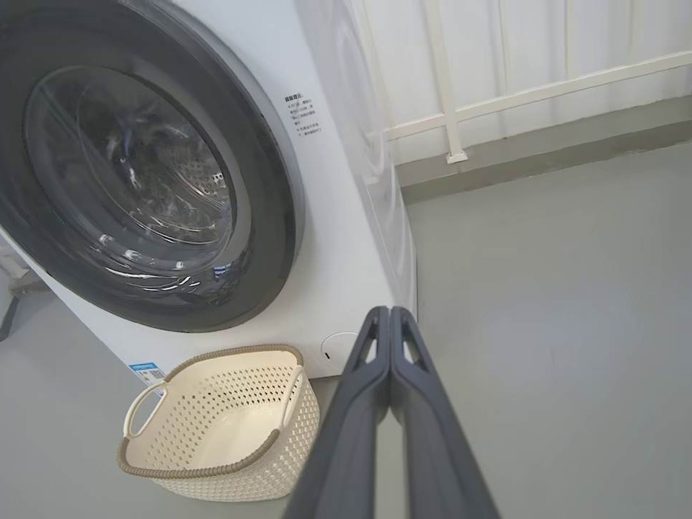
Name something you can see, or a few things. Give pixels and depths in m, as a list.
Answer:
- white railing (571,80): 1.031 m

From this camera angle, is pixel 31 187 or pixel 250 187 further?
pixel 31 187

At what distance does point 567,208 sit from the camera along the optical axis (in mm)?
896

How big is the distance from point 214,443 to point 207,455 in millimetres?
24

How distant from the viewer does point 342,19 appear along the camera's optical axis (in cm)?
53.1

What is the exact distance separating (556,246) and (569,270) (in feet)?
0.324

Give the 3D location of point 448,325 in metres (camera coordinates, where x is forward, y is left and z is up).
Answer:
(0.698, -0.206, -0.132)

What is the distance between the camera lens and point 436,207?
1168 mm

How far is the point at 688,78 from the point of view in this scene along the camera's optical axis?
3.384 feet

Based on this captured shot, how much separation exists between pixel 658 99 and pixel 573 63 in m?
0.365

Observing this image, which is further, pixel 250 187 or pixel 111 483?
pixel 111 483

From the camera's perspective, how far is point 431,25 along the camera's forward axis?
96.8 cm

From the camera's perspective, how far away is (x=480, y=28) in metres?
1.011

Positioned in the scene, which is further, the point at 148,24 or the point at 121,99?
the point at 121,99

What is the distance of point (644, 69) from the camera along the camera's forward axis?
3.227ft

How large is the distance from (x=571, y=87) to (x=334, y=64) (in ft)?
3.210

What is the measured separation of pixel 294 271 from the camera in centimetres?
53.5

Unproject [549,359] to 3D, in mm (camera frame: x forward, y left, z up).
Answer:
(552, -332, -163)
